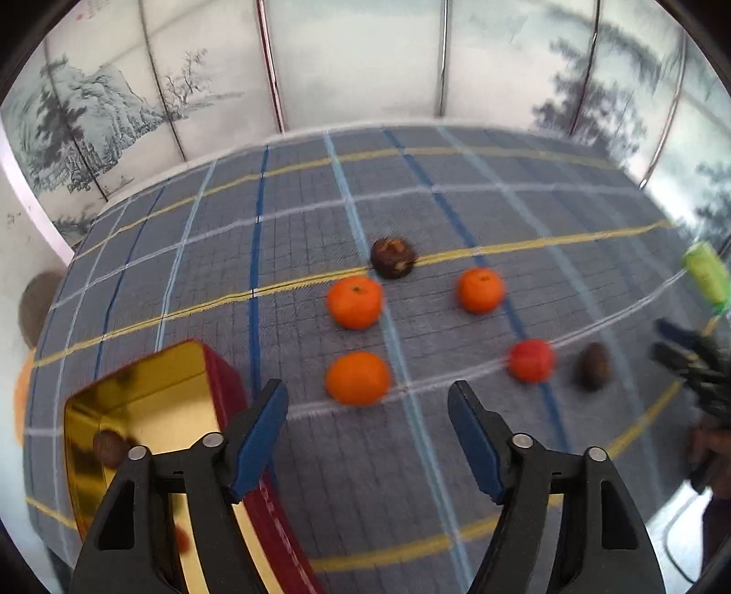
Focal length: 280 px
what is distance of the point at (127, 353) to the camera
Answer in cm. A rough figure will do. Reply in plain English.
In camera coordinates, the point at (127, 353) has a depth of 20 centimetres.

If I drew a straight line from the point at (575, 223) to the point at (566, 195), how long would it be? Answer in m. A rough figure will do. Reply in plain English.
The segment joining the point at (575, 223) and the point at (566, 195) has a length of 0.07 metres.

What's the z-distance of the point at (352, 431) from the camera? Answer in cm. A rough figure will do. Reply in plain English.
The camera is separated from the point at (352, 431) by 17 centimetres.

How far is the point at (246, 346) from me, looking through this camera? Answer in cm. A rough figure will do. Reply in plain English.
From the lens, the point at (246, 346) is about 21 centimetres away.

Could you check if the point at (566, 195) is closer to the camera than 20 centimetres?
no

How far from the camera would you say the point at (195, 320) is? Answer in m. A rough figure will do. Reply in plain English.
The point at (195, 320) is at a depth of 0.22 metres.

